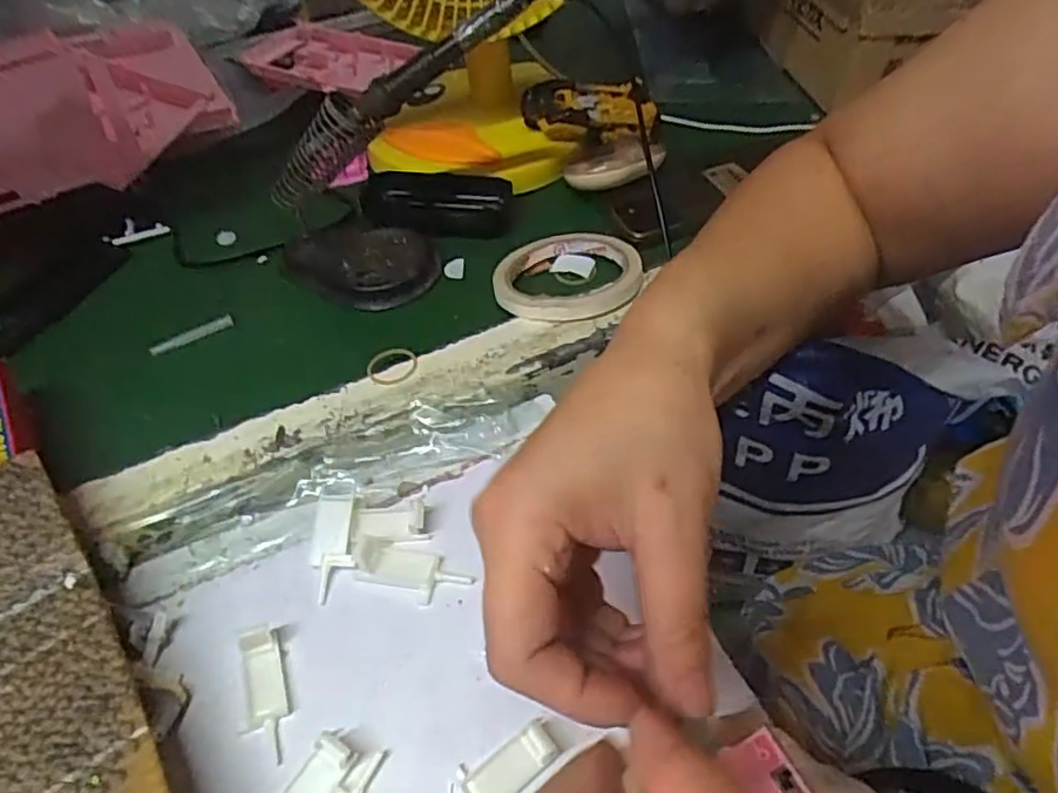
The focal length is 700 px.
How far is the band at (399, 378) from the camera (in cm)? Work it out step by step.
Edges: (366, 366), (417, 366)
True size ≈ 3.1 cm
Size in pixels = 417 - 366 = 51 px
Depth = focal length × true size / size in pixels = 700 × 3.1 / 51 = 42.5 cm
